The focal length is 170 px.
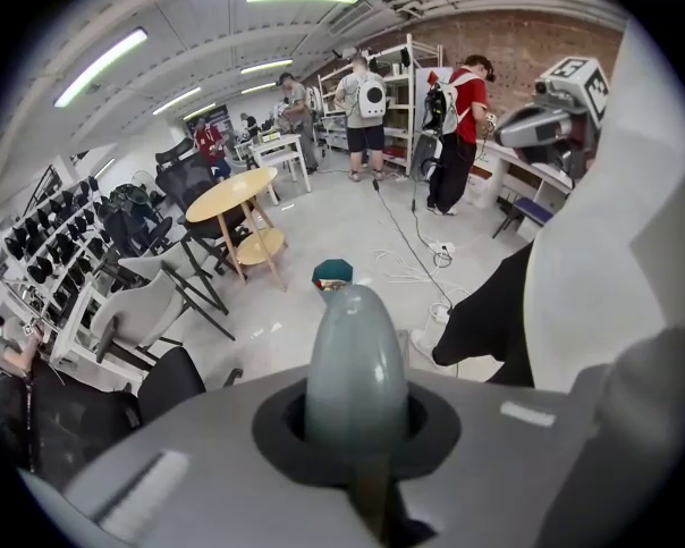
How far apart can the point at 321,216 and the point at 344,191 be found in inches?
25.27

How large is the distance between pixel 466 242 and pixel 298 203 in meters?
1.93

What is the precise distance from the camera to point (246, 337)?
3.332 feet

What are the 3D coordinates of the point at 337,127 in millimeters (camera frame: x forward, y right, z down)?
(3149, -122, -3274)

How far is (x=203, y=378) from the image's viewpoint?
0.84 m

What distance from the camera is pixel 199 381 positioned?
1.558 ft

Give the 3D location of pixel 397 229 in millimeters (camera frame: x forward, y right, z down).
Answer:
(1508, 505, -408)

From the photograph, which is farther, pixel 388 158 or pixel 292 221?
pixel 388 158

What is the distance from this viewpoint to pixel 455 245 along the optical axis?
1304 millimetres

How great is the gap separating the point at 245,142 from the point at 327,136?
2320mm

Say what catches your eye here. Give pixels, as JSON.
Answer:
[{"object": "handle", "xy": [355, 351]}]

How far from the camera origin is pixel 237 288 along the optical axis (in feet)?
4.25

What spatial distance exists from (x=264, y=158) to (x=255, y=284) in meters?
1.83

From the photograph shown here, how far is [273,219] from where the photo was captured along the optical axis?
190.5 centimetres

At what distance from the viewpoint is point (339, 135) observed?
3.25 m

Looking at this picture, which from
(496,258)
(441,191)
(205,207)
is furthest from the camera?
(441,191)

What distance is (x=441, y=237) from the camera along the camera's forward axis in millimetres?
1383

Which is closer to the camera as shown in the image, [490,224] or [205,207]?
[205,207]
